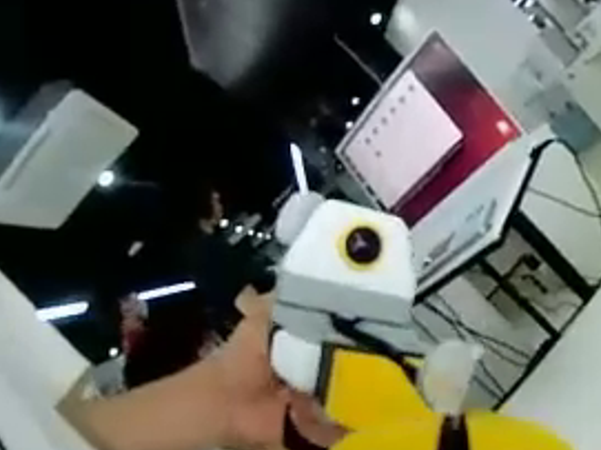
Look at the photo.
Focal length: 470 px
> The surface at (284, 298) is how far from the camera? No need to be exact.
From where the picture was taken, the surface at (284, 298) is about 26 cm away.
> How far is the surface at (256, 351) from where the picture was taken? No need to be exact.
From the lens, the surface at (256, 351) is about 27 cm away.
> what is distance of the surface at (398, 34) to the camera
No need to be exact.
The distance between the lens and the surface at (398, 34) is 491 cm.
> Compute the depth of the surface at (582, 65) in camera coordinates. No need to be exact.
The surface at (582, 65) appears at a camera distance of 313 cm.
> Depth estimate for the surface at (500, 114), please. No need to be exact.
Relative to the camera, the surface at (500, 114) sits at a depth of 65 cm.
